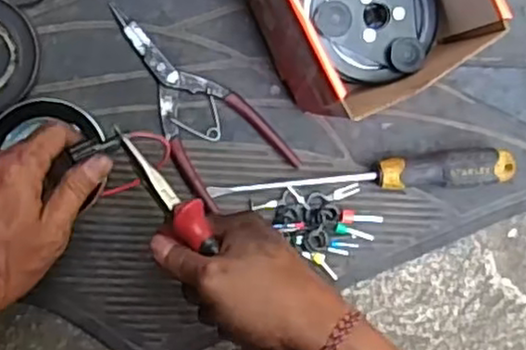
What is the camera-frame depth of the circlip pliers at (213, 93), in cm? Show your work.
Opposite edges: (110, 6), (299, 168)
True size parallel to the image plane: about 19.8 cm
Size in pixels = sqrt((299 - 110)^2 + (168 - 6)^2) = 249 px
Focal length: about 670 px
Depth = focal length * true size / size in pixels = 670 * 19.8 / 249 = 53.3 cm
